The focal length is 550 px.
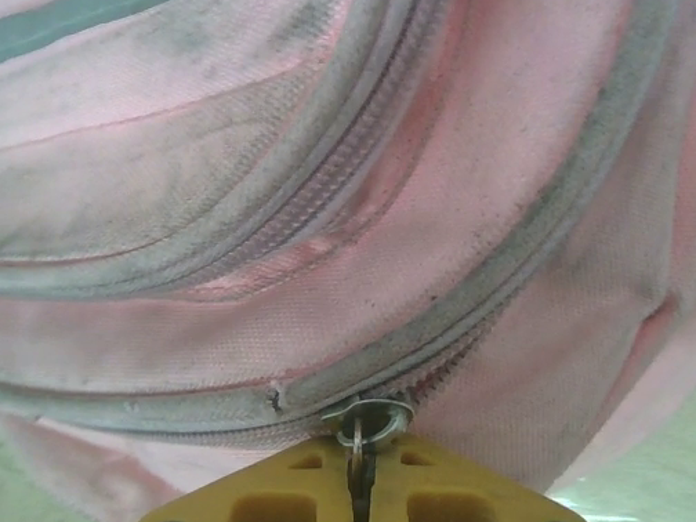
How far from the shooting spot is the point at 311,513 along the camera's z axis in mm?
72

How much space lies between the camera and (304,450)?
0.273 ft

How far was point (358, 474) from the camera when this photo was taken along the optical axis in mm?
76

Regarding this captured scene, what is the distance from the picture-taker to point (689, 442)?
0.515ft

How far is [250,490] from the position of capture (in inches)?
2.82

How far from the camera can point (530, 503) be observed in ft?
0.22

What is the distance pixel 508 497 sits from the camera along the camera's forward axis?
0.07m

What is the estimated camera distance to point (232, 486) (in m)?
0.07

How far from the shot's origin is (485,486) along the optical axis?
7.1 cm
